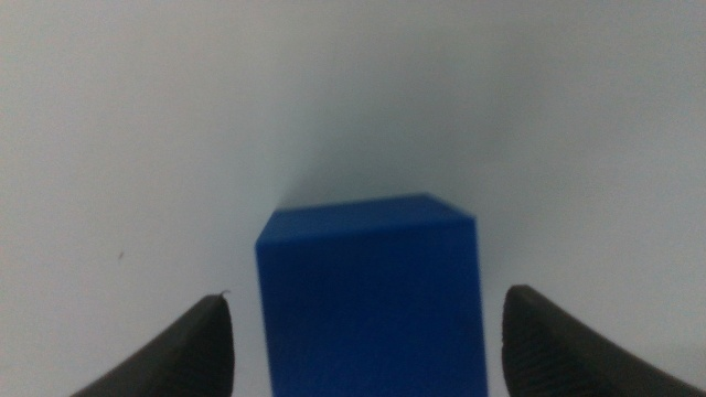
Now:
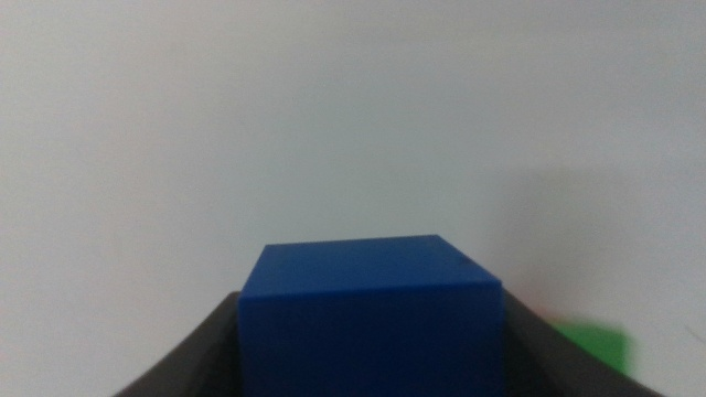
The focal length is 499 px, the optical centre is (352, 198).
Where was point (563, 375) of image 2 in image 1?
on the gripper
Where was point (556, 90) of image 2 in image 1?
out of view
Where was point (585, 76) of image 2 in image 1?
out of view
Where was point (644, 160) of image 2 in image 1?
out of view
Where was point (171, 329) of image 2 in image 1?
out of view
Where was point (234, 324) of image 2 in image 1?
on the gripper
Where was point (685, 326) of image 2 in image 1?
out of view
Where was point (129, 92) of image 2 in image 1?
out of view
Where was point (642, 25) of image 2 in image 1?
out of view
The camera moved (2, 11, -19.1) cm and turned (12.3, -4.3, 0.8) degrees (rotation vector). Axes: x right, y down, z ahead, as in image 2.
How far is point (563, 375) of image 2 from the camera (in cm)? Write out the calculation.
In image 1: it moves with the camera, so can't triangulate
Depth by eye ≈ 7.8 cm
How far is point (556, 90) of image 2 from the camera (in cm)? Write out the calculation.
In image 1: out of view, so can't triangulate
Depth by eye ≈ 35.0 cm
